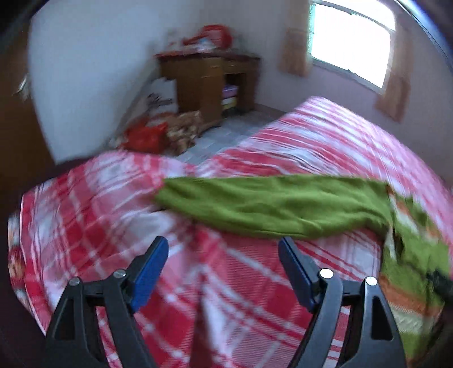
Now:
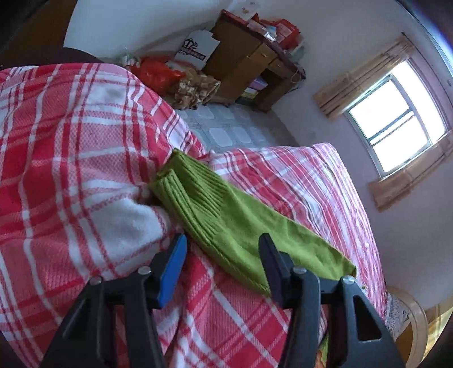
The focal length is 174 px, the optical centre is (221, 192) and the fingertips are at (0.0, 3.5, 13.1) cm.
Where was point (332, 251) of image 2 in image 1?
[347, 180]
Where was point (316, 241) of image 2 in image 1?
[316, 179]
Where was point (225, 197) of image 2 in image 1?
[210, 187]
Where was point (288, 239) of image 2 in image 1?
[280, 190]
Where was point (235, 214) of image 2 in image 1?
[222, 193]
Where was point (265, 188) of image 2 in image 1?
[248, 166]
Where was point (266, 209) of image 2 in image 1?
[250, 179]
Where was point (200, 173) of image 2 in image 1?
[186, 183]
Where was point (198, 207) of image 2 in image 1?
[192, 200]
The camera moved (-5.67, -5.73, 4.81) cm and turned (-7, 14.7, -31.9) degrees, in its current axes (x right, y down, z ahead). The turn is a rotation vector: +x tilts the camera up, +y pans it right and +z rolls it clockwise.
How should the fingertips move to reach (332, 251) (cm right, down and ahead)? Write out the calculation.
Same point in image 1: (347, 180)
Lens distortion: too large to triangulate
Depth by eye ≈ 23.5 cm
Right of the camera ≈ 18.7 cm
Down from the camera ≈ 9.9 cm
From the fingertips = (right, down, depth) - fingertips = (18.7, 9.9, 23.5) - (0.0, 3.5, 13.1) = (18.7, 6.4, 10.4) cm
Would closing now pinch that exact spot? no
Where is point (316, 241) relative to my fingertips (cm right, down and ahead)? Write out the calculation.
Same point in image 1: (316, 179)
Lens distortion: too large to triangulate
Depth by eye ≈ 21.3 cm
Right of the camera ≈ 13.6 cm
Down from the camera ≈ 6.9 cm
From the fingertips = (right, down, depth) - fingertips = (13.6, 6.9, 21.3) - (0.0, 3.5, 13.1) = (13.6, 3.4, 8.2) cm
Would closing now pinch that exact spot? no
